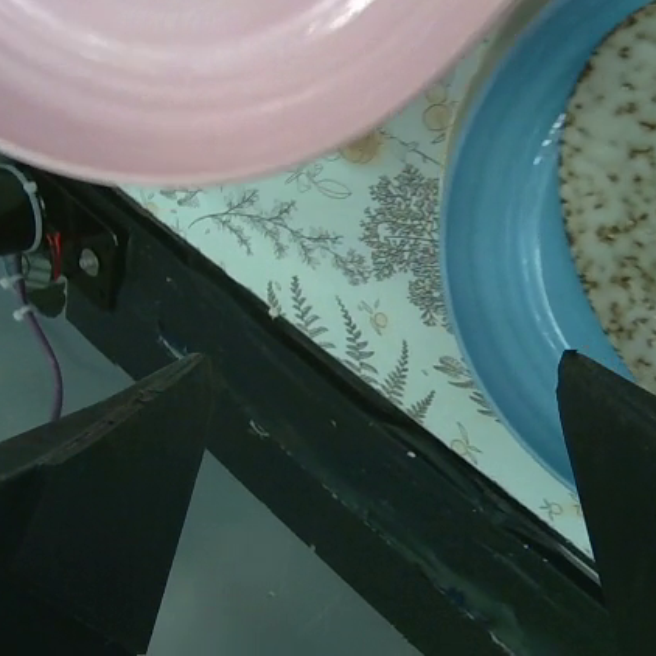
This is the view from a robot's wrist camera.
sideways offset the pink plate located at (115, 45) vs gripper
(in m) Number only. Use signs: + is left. 0.071
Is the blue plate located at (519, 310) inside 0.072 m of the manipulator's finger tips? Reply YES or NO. NO
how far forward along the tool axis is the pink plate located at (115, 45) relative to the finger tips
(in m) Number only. 0.069
